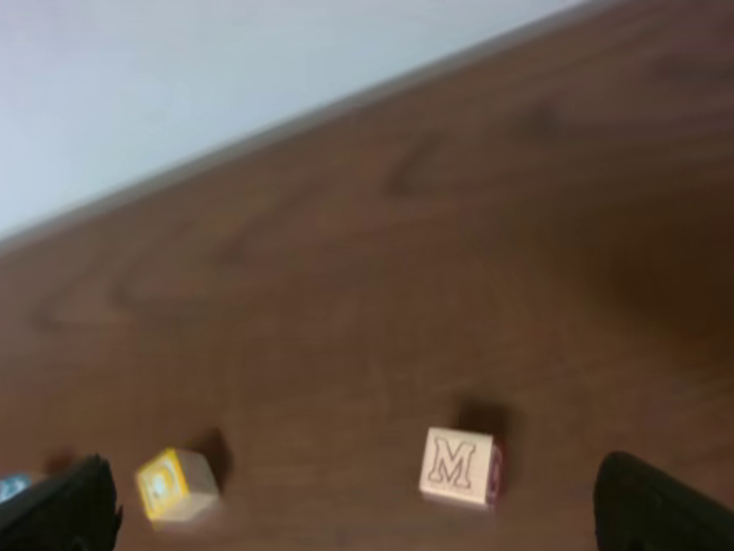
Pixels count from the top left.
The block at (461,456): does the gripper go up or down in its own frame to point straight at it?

The gripper should go down.

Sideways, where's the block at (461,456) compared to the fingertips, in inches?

Around 2in to the right.

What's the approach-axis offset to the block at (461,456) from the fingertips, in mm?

Still 121mm.

